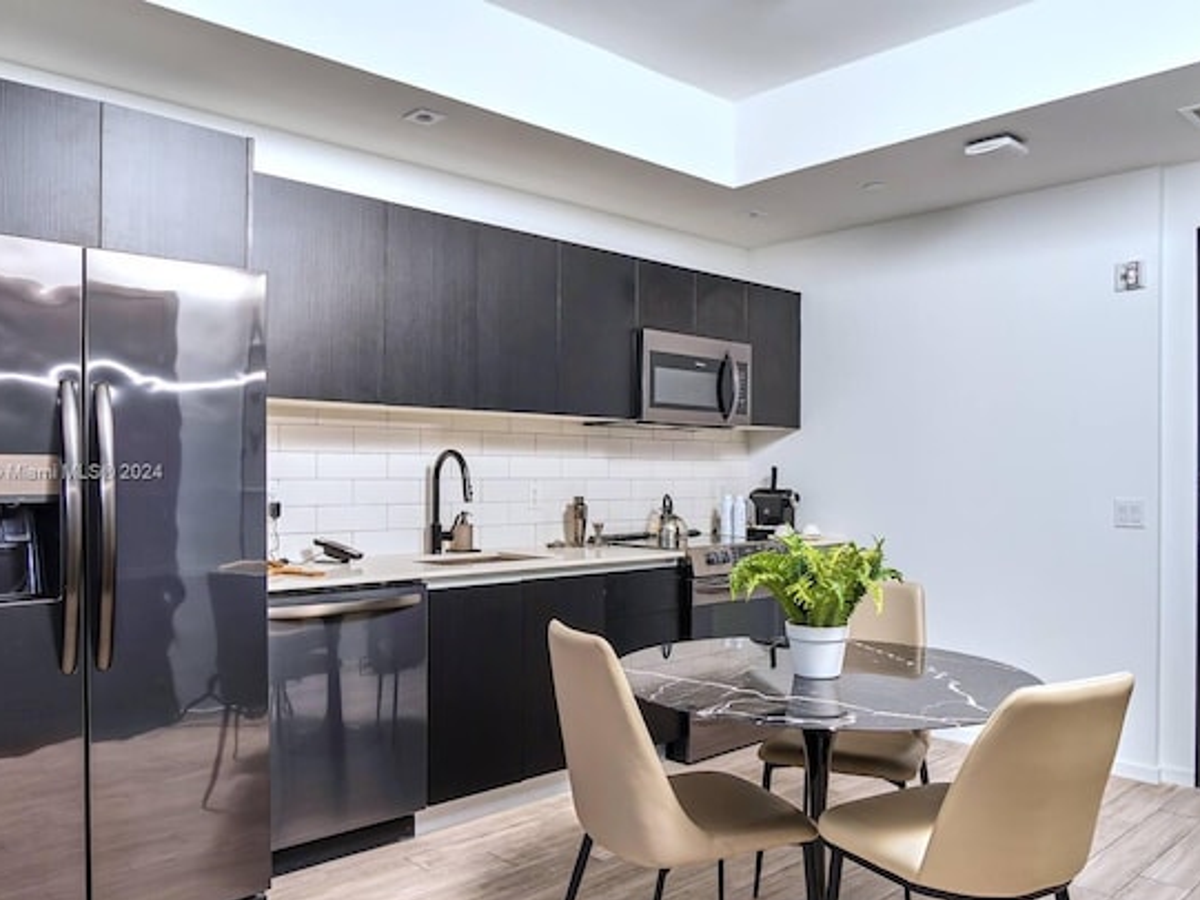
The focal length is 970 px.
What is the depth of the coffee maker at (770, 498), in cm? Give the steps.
Edge pixels: (773, 466), (773, 535)
Real size ≈ 36.2 cm
Size in the image = 535 − 466 = 69 px
Distance from the camera = focal length × real size / size in the image = 970 × 36.2 / 69 = 508.9 cm
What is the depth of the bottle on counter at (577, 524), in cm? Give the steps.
Edge pixels: (576, 495), (576, 547)
Real size ≈ 23.7 cm
Size in the image = 547 − 495 = 52 px
Distance from the camera = focal length × real size / size in the image = 970 × 23.7 / 52 = 442.1 cm
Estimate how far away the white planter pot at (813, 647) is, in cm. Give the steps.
Edge pixels: (786, 633), (848, 633)
Real size ≈ 15.2 cm
Size in the image = 848 − 786 = 62 px
Distance from the camera = focal length × real size / size in the image = 970 × 15.2 / 62 = 237.8 cm
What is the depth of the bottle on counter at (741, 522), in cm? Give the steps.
Edge pixels: (740, 495), (740, 542)
Real size ≈ 24.3 cm
Size in the image = 542 − 495 = 47 px
Distance from the camera = focal length × real size / size in the image = 970 × 24.3 / 47 = 501.5 cm
